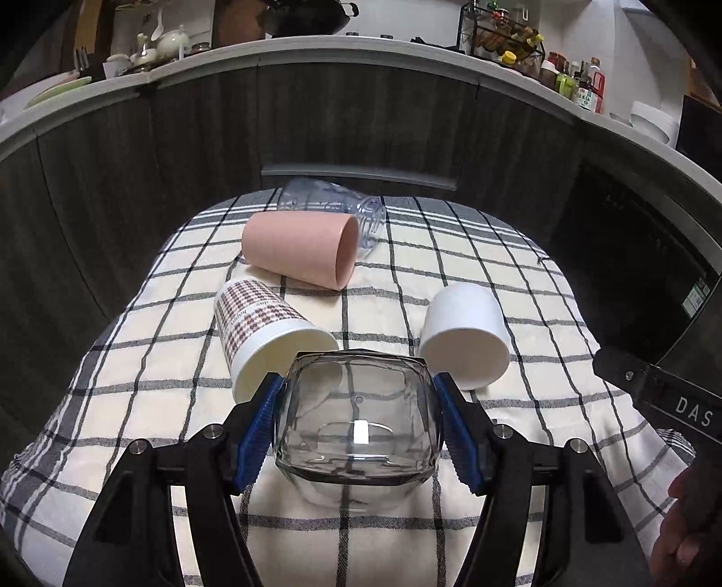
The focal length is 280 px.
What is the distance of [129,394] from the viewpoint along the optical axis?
0.534ft

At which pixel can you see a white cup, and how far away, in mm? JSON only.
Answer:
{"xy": [465, 334], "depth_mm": 167}

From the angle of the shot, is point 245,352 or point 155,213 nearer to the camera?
point 245,352

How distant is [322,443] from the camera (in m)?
0.082

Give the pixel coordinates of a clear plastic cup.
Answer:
[334,208]

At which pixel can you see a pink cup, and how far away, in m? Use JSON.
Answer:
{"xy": [300, 255], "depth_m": 0.237}

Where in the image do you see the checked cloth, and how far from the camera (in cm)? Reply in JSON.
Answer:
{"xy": [474, 253], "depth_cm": 35.1}

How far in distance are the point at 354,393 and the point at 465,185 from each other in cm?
82.5

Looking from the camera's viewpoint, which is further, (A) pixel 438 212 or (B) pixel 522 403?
(A) pixel 438 212

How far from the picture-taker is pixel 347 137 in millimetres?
656

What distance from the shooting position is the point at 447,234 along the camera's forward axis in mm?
378

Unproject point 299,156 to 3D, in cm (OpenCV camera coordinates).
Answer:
(-16.6, -42.8, 69.5)

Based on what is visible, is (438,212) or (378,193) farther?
(378,193)

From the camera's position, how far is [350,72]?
51.8cm

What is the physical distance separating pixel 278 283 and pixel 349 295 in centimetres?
7.3

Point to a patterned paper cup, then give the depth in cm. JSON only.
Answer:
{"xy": [266, 334], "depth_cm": 14.2}

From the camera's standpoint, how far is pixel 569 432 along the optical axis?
0.172 metres

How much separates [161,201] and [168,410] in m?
0.899

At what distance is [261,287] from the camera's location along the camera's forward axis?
19.2 cm

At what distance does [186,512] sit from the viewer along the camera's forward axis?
0.371 feet

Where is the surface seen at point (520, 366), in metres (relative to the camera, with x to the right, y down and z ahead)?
(0.151, 0.055, 0.222)

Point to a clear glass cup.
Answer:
(357, 425)
